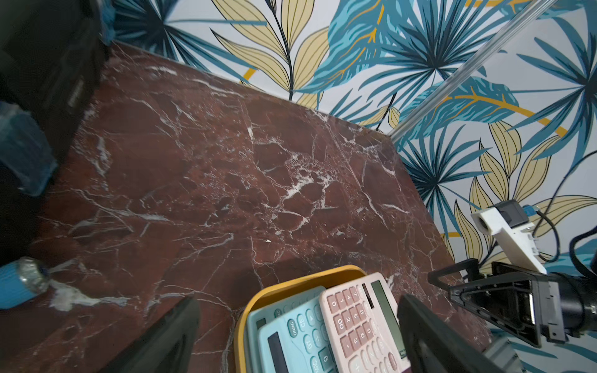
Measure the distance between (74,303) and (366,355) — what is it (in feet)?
1.103

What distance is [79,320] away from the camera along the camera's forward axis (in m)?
0.224

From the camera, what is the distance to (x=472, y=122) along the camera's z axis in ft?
2.356

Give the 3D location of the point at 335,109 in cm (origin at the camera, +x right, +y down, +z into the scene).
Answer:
(13.8, -26.2, 77.0)

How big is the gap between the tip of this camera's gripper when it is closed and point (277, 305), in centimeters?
21.1

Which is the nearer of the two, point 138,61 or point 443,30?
point 138,61

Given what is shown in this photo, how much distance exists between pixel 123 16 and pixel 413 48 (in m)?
0.750

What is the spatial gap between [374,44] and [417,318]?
0.704m

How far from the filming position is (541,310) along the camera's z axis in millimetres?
220

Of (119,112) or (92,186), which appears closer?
(92,186)

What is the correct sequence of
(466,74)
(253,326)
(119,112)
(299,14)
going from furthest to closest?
1. (466,74)
2. (299,14)
3. (119,112)
4. (253,326)

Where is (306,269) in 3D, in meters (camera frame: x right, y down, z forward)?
(0.015, 0.147, 0.391)

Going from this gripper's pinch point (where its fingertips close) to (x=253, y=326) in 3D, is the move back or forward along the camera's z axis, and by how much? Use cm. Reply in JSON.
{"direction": "forward", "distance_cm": 14.2}

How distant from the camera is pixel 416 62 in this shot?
2.264ft

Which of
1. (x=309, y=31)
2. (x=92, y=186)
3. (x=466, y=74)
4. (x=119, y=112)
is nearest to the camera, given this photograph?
(x=92, y=186)

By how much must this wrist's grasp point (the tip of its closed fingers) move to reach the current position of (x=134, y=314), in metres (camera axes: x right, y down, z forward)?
(-0.195, 0.092, 0.152)

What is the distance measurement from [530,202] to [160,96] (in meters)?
0.965

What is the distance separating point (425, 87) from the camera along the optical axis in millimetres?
786

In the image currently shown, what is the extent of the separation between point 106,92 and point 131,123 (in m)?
0.069

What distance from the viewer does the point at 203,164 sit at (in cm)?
39.1

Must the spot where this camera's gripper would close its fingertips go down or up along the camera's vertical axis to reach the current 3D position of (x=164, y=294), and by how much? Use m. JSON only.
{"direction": "down", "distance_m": 0.081}

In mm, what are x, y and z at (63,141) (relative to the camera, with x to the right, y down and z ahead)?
(-298, -53, 266)

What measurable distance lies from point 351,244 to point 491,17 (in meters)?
0.754

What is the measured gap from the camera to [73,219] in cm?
26.1

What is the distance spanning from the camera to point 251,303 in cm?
25.6

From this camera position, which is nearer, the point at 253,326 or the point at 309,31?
the point at 253,326

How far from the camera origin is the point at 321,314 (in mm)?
272
